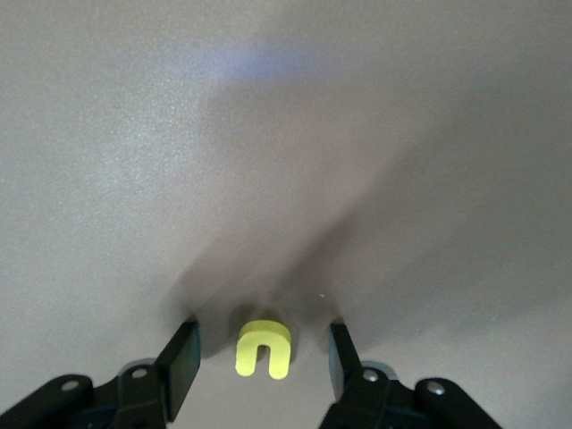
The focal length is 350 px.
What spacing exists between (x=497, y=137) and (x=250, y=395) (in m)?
0.15

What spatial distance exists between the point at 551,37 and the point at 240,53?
10.6 cm

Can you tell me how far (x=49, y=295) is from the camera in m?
0.15

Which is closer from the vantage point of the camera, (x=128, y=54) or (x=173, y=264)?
(x=128, y=54)

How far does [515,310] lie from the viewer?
14.7 centimetres

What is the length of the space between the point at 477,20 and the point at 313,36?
2.19 inches

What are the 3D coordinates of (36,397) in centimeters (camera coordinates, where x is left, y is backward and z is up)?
(7.4, -10.1, -5.3)

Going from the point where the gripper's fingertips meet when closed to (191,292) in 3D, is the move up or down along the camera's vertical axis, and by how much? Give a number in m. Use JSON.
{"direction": "up", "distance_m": 0.027}

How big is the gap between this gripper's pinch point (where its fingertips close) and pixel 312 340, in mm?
24

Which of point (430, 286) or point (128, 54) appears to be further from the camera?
point (430, 286)

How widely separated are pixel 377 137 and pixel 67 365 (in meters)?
0.17

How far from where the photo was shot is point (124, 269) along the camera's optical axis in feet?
0.48

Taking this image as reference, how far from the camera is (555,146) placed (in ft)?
0.42

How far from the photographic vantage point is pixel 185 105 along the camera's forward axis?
12.5 cm

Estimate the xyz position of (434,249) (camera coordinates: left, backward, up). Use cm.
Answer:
(-5.9, -14.0, -1.4)

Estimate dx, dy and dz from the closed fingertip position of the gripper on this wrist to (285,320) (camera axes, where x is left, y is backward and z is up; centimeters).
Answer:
(-1.0, 1.3, 1.4)

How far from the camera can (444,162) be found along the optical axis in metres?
0.13

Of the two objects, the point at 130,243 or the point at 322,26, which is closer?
the point at 322,26

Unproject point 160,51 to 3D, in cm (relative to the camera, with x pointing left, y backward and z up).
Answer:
(4.5, -12.0, 5.8)

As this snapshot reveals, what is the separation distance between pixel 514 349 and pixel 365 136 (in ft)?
0.39

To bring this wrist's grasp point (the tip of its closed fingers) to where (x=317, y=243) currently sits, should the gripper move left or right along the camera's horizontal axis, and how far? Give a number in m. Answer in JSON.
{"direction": "right", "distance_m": 0.023}

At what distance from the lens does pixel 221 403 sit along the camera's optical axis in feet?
0.54

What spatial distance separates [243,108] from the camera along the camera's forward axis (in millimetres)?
125

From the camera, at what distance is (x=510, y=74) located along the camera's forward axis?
120 mm

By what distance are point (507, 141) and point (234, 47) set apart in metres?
0.10
